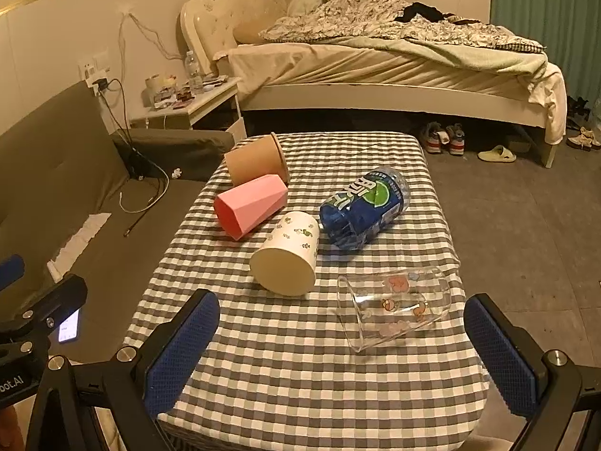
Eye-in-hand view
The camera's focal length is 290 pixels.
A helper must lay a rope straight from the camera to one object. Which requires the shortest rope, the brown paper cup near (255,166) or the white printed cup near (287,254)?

the white printed cup

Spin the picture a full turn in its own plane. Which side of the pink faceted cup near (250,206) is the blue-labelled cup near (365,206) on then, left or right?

right

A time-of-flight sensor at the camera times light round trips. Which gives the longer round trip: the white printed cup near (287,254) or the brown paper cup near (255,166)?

the brown paper cup

